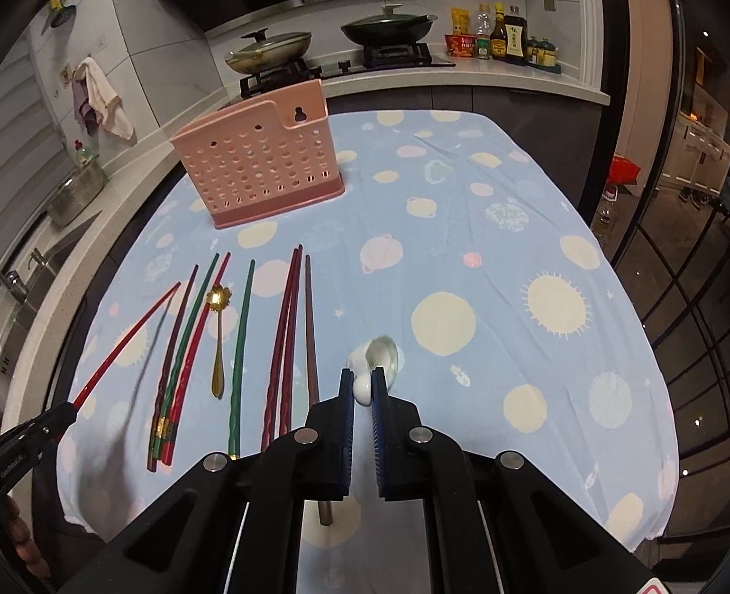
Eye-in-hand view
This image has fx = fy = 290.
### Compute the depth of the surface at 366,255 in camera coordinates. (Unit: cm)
27.9 cm

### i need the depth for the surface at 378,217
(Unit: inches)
12.3 in

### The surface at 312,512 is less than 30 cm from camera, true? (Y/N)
Y

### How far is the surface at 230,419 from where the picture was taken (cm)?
19.5 cm

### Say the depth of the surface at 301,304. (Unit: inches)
10.0 in

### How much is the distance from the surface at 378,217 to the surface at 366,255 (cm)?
6.0 cm

